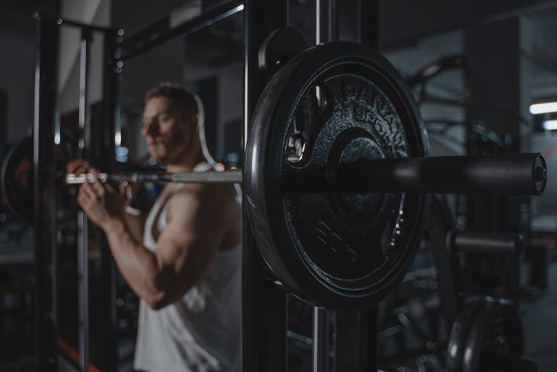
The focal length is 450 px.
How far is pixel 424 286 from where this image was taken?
9.24 feet

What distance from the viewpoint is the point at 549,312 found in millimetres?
3600

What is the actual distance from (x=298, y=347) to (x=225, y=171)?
1.92 metres

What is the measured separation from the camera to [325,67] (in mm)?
546

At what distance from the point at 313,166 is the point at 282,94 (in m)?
0.12

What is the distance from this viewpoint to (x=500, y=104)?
418cm

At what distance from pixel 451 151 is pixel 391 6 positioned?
2309mm

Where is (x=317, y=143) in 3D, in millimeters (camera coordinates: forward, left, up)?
(582, -50, 54)

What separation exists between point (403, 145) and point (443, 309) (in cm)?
66

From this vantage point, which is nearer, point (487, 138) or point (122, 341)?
point (487, 138)

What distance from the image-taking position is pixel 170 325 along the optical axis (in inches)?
48.1

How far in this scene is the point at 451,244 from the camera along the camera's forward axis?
3.49 feet

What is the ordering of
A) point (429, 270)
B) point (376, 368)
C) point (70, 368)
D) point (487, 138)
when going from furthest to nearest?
point (429, 270) → point (487, 138) → point (70, 368) → point (376, 368)

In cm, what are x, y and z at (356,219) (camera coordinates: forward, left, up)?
(62, -11, -5)

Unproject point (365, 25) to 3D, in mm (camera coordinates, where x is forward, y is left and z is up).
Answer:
(812, -156, 286)

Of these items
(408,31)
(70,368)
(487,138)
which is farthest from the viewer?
(408,31)

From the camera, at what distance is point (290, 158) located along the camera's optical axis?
63 centimetres

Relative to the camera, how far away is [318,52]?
533mm

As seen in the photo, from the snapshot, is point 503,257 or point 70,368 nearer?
point 70,368

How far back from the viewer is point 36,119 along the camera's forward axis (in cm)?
128

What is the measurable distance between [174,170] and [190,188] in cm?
14

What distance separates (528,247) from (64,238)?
358 centimetres
